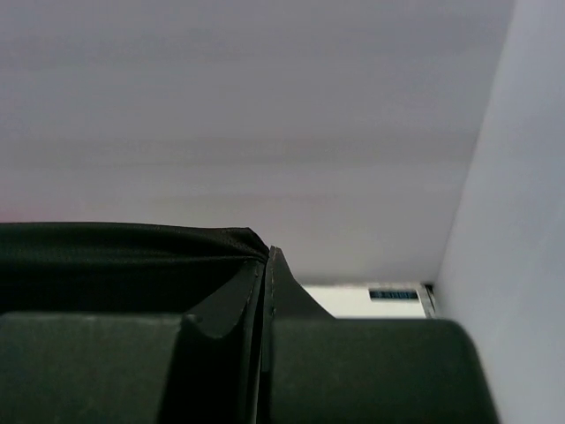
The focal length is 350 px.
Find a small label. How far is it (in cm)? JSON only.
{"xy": [393, 294], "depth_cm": 80.7}
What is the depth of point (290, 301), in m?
0.087
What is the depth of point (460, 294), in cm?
69.4
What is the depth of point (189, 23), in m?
0.555
